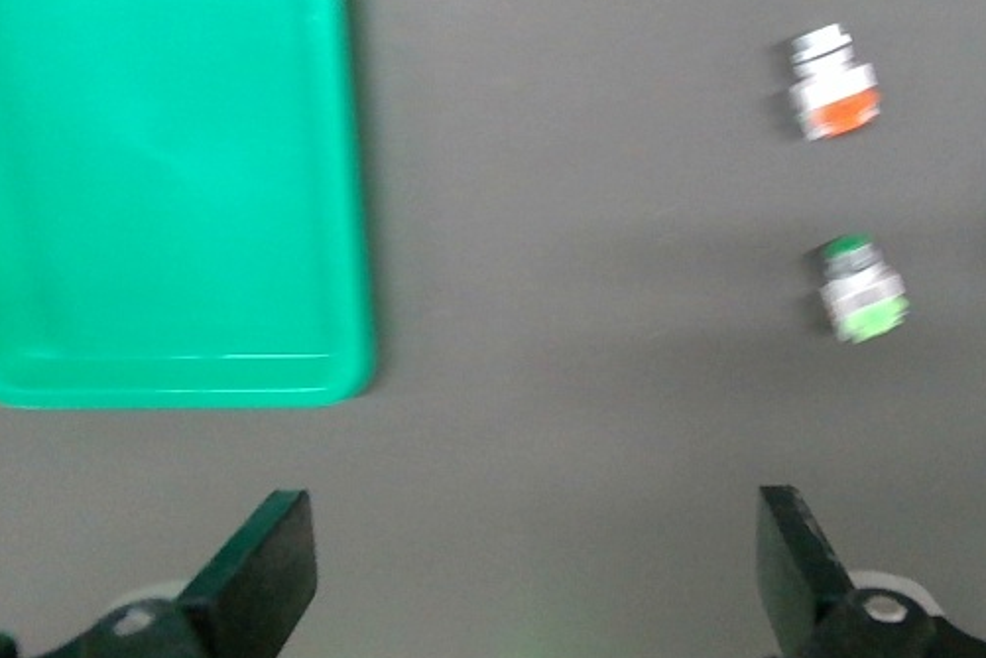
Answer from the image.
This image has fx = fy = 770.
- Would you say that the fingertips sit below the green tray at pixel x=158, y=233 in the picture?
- Yes.
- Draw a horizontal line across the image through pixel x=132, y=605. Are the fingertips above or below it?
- In the image, the fingertips are above pixel x=132, y=605.
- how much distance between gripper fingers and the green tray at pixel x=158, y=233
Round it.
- About 17 in from the green tray at pixel x=158, y=233.
